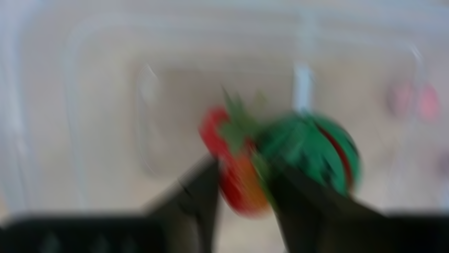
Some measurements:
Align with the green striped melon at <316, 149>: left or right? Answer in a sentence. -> In this image, the green striped melon at <316, 149> sits on the gripper's right.
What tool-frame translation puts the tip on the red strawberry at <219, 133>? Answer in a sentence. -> The hand-frame displacement from the fingertips to the red strawberry at <219, 133> is 1 cm to the left, 0 cm up and 4 cm forward.
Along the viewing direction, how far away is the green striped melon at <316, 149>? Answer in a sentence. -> The green striped melon at <316, 149> has a depth from the camera of 11 cm.
